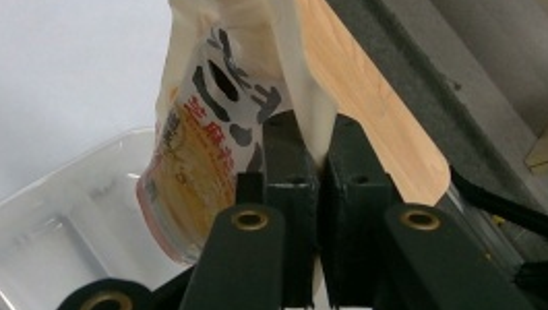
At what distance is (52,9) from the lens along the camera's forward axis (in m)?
0.289

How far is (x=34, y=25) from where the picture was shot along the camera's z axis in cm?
28.1

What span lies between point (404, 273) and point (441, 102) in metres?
1.384

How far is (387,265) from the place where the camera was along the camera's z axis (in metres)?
0.069

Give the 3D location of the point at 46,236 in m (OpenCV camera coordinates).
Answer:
(-0.126, 0.045, 0.250)

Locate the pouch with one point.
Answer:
(205,153)

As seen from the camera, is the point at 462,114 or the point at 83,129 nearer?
the point at 83,129

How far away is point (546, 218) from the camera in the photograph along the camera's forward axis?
43.89 inches

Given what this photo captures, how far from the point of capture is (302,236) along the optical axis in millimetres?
81

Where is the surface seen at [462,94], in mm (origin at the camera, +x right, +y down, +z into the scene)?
(588, -192, 1398)

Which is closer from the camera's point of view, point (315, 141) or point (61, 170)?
point (315, 141)

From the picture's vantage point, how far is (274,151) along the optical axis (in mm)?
90

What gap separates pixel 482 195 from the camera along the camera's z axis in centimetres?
121.3

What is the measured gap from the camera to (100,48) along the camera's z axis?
29.6 cm

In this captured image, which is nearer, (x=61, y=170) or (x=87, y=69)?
(x=61, y=170)

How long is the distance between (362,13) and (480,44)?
48.1 cm

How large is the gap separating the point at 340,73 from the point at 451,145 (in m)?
1.016

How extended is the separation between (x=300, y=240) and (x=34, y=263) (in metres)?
0.215
